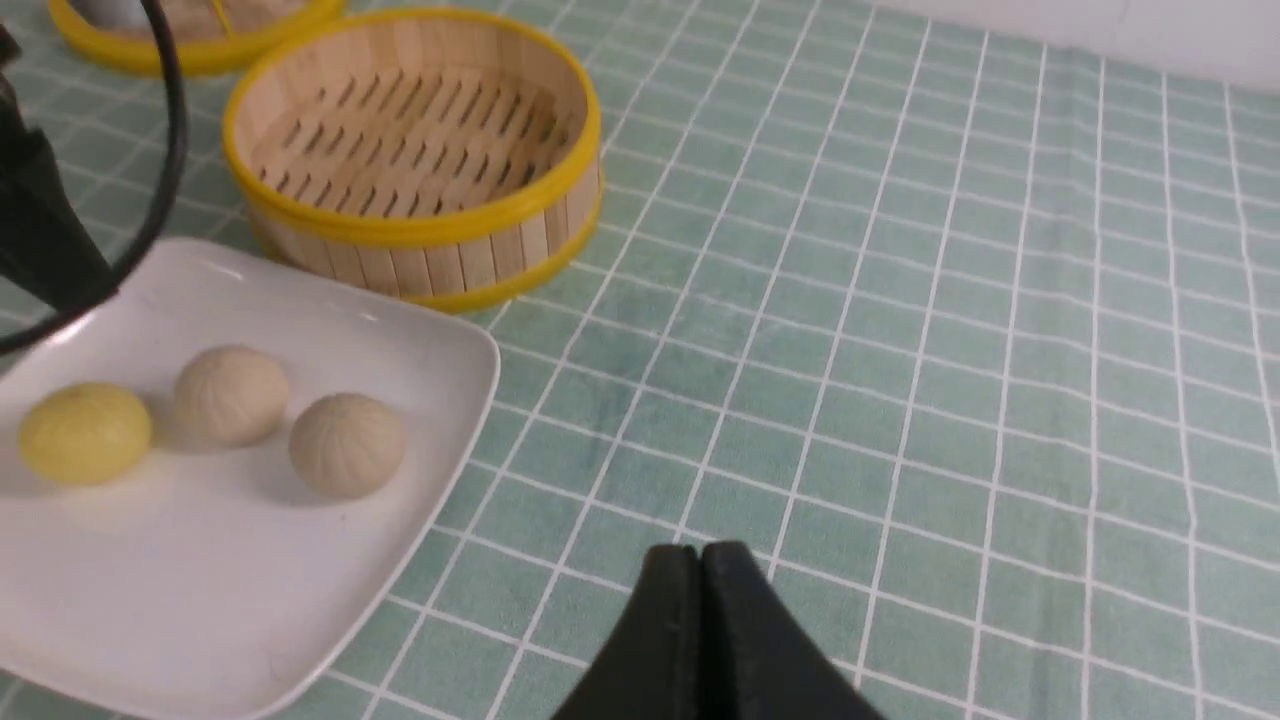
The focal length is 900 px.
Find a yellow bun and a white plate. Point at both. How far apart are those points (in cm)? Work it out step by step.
Yellow bun: pixel (86, 428), depth ≈ 42.5 cm
White plate: pixel (197, 581), depth ≈ 42.4 cm
Offset in the image plane ≈ 8.8 cm
Depth offset = 42.5 - 42.4 = 0.1 cm
Straight-line distance = √(offset in the image plane² + depth offset²) = √(8.8² + 0.1²) = 8.8 cm
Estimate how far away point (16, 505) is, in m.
0.44
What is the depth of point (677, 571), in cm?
10.4
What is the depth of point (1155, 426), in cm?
50.9
